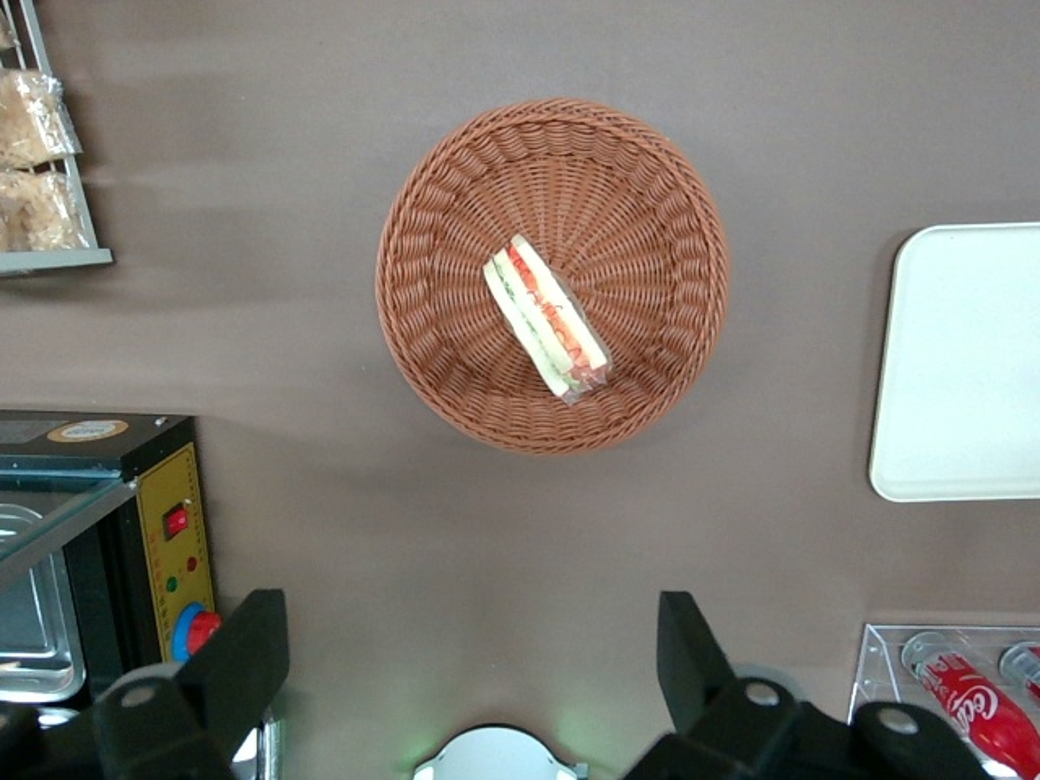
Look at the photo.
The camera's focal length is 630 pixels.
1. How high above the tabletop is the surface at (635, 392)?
Around 3.6 cm.
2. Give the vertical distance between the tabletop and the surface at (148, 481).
Around 9.3 cm.
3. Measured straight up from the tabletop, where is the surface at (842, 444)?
Around 0.0 cm.
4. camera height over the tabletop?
Around 58.6 cm.
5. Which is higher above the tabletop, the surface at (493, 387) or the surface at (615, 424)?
The surface at (615, 424).
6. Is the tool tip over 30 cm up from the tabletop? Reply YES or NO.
YES.
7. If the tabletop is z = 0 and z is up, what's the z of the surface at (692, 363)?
Around 5.8 cm.
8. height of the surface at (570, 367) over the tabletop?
Around 12.4 cm.
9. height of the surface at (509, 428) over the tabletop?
Around 4.4 cm.
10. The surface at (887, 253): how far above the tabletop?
Around 0.0 cm.
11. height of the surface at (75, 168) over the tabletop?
Around 1.9 cm.
